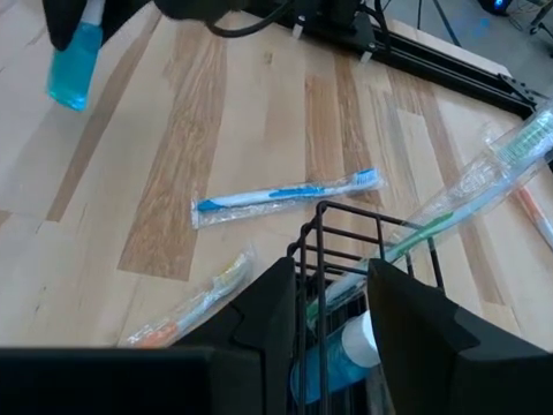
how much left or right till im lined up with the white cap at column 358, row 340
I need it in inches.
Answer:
0.7 to the right
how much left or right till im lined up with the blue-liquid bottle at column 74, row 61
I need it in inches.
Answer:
6.9 to the left
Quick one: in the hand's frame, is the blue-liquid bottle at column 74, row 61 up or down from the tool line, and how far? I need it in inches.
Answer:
2.4 up
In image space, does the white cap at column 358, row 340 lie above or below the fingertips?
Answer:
below
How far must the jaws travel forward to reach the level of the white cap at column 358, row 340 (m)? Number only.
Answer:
0.041
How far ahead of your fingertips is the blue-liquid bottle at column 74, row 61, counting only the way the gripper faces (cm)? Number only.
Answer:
20.0
